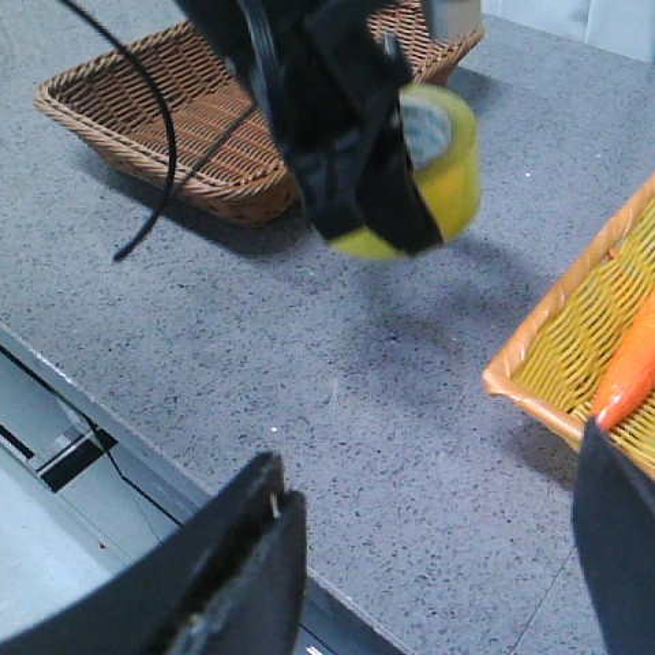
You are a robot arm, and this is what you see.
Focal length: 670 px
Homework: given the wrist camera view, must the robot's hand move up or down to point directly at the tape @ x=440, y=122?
up

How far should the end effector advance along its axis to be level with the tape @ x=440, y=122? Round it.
30 cm

